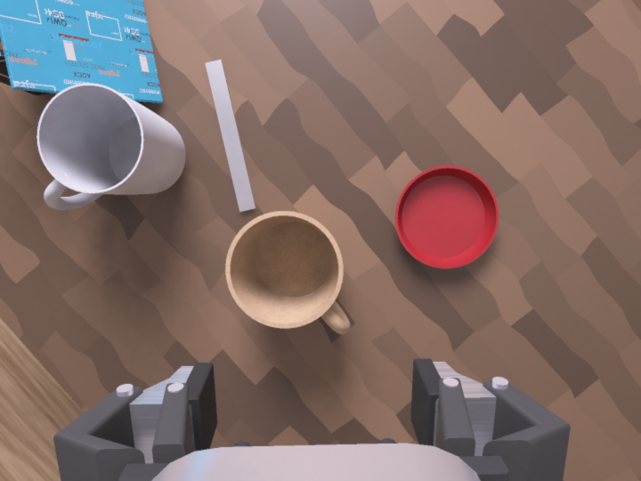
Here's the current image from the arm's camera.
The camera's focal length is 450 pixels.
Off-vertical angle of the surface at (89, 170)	2°
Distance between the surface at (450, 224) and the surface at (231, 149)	195 millimeters
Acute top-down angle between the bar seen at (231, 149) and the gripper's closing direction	78°
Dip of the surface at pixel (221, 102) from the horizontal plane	0°
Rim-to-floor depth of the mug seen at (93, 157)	87 millimeters
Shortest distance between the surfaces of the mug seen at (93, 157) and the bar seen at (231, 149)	34 millimeters
